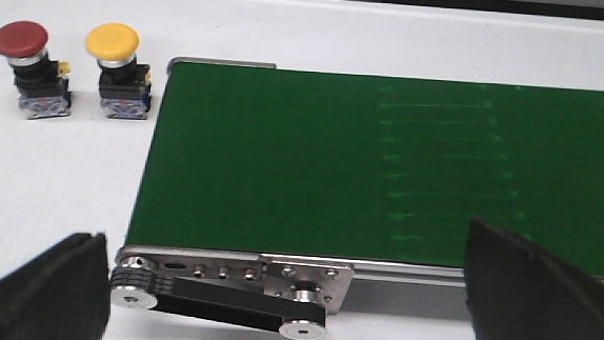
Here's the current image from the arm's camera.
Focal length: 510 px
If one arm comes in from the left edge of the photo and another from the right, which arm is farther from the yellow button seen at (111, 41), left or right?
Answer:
right
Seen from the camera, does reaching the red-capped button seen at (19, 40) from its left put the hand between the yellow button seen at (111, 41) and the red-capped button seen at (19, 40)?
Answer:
no
